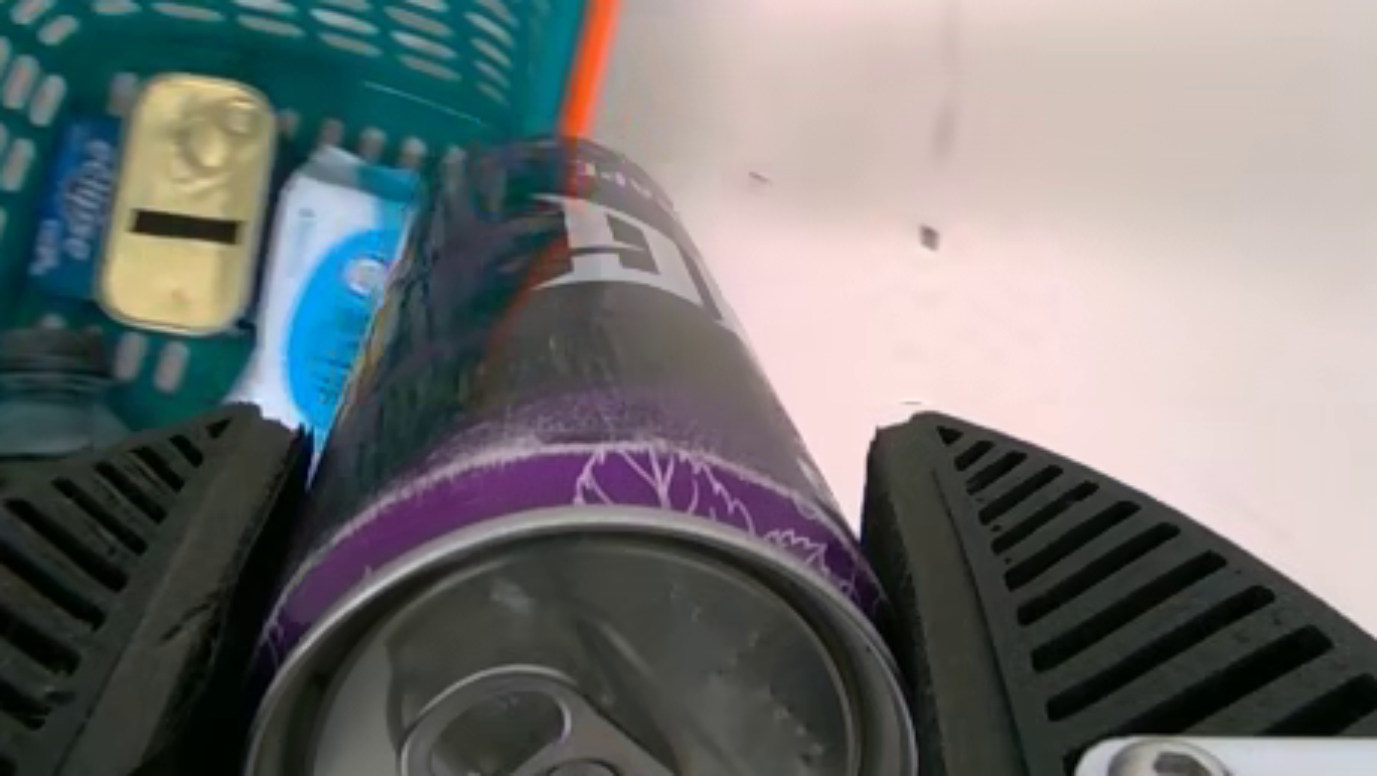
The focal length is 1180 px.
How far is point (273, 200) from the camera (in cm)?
46.4
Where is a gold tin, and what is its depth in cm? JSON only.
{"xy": [200, 137], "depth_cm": 45.6}
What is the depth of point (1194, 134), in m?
0.390
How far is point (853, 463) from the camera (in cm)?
36.7
